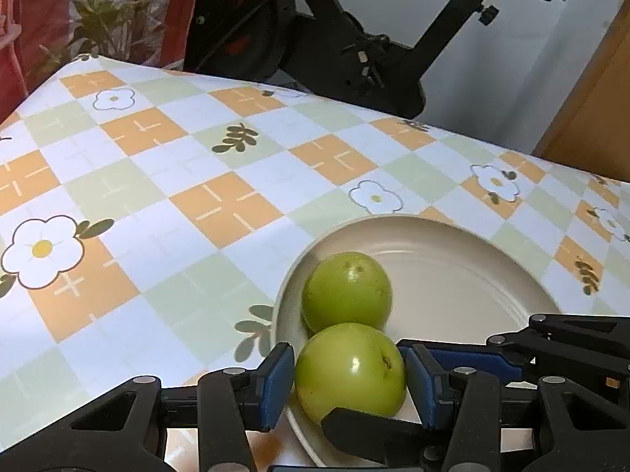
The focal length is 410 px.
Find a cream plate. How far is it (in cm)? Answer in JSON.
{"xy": [458, 290], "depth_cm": 25.9}
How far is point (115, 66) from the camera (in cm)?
33.6
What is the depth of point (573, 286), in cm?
31.8
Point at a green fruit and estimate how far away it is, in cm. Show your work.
Location: (349, 287)
Endpoints: (302, 293), (391, 288)
Apparent size = sqrt((391 - 302)**2 + (293 - 288)**2) = 89 px
Actual size ~ 4.2 cm
Distance = focal length * actual size / apparent size = 410 * 4.2 / 89 = 19.3 cm
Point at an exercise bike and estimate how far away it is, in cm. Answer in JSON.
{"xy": [248, 30], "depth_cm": 94.2}
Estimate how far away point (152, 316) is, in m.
0.191
